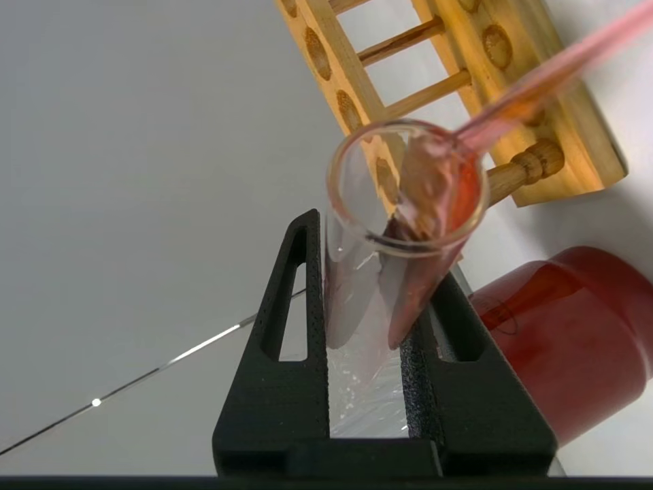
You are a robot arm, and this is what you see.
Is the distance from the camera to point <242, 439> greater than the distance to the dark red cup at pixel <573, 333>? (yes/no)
no
